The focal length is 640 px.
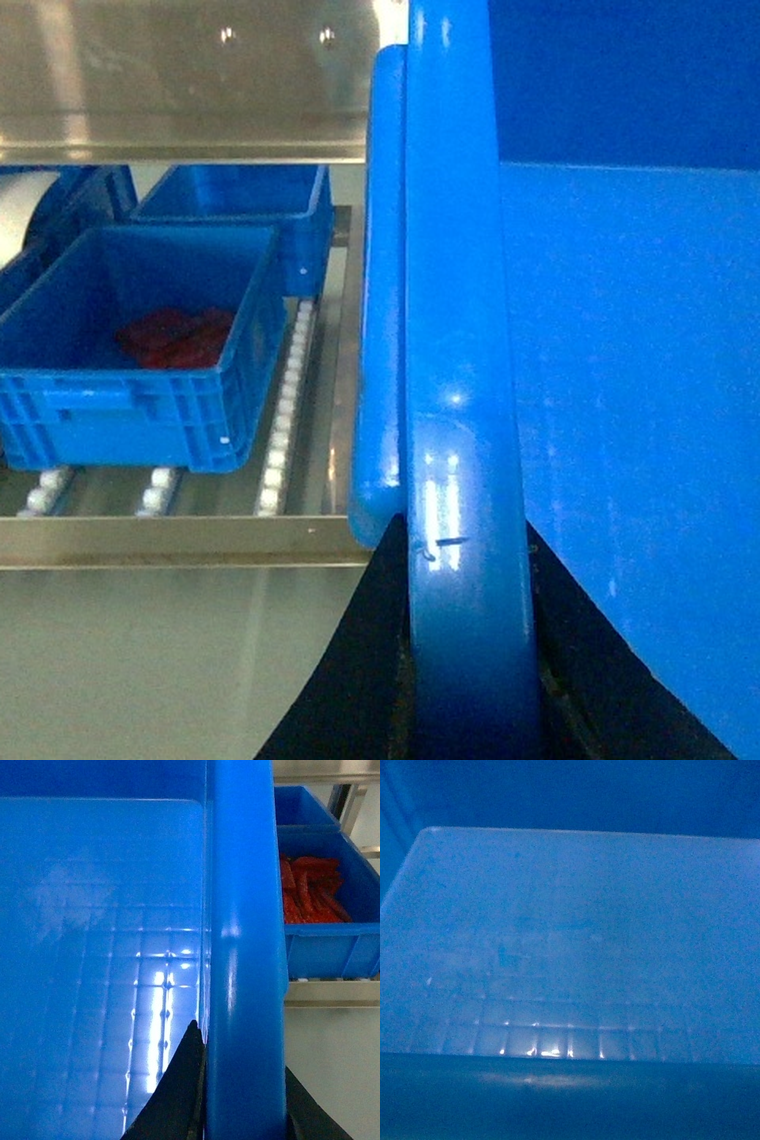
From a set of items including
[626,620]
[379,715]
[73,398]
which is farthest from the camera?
[73,398]

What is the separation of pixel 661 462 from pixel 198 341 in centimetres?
83.3

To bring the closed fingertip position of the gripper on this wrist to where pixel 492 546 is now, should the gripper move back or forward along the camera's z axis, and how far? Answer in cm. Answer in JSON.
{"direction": "back", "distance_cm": 2.4}

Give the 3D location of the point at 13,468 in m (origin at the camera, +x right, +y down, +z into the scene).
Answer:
(-0.496, 0.120, 0.877)

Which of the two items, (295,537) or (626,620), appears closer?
(626,620)

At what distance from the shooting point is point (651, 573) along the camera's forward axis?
9.04 inches

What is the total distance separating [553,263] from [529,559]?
0.741ft

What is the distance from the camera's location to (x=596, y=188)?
0.302m

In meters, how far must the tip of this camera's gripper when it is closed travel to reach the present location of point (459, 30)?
0.092

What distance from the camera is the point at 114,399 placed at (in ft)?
2.443

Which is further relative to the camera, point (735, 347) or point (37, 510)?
point (37, 510)

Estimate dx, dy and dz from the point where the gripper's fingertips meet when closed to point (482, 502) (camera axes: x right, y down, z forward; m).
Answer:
(0.001, -0.010, -0.020)

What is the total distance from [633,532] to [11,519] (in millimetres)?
834

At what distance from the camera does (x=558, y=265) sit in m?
0.286

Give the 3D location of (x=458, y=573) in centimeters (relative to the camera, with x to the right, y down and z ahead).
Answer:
(0.9, 2.3, 7.3)

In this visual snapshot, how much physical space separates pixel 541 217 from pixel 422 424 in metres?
0.237

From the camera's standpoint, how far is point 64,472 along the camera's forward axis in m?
0.846

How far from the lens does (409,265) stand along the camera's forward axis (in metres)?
0.096

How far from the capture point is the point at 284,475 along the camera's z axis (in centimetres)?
94.4

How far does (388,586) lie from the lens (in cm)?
8.1

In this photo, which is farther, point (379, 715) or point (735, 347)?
point (735, 347)

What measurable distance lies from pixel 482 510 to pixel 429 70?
81mm

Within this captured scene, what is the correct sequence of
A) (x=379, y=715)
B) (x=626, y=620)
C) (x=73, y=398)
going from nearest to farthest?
(x=379, y=715)
(x=626, y=620)
(x=73, y=398)

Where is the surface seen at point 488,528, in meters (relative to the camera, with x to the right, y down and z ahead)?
(0.013, 0.018, 0.077)

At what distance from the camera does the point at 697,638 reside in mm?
220

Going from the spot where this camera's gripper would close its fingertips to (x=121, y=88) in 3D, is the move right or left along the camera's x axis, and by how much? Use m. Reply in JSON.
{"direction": "left", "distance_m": 0.183}
